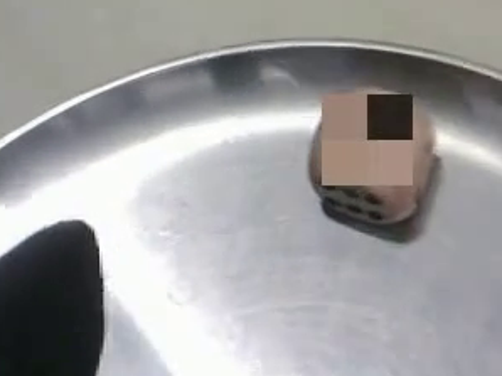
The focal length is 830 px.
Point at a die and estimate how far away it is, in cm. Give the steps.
Pixel: (373, 150)
Endpoints: (360, 220), (385, 91)
Size in pixels = √((385 − 360)² + (220 − 91)²) = 131 px
Real size ≈ 3.6 cm
Distance from the camera = focal length × real size ÷ size in pixels = 830 × 3.6 ÷ 131 = 22.8 cm
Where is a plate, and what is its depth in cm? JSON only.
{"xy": [305, 368], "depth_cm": 21.2}
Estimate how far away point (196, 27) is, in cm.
28.7
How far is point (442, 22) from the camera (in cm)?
28.1
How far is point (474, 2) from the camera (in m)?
0.286
